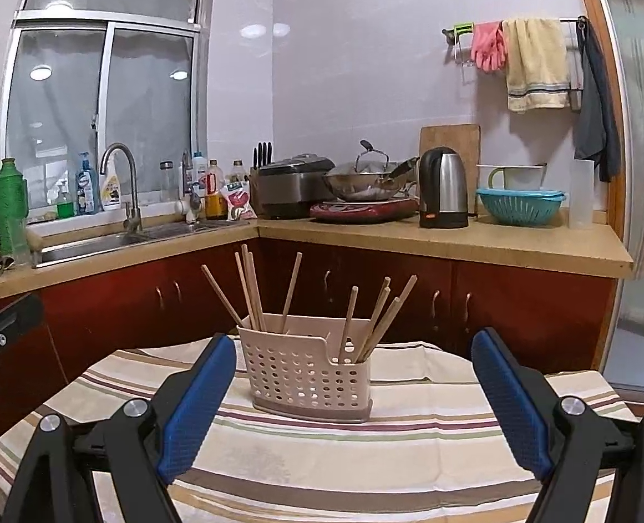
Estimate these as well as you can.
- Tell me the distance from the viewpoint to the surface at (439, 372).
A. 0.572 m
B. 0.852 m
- A.
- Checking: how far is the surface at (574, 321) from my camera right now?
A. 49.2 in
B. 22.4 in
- B.
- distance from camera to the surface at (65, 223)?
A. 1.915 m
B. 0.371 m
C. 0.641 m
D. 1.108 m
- D.
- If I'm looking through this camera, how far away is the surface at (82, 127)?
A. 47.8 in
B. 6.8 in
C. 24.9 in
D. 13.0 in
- A.
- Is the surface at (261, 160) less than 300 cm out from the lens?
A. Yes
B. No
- A.
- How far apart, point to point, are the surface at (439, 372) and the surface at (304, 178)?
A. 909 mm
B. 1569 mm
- A.
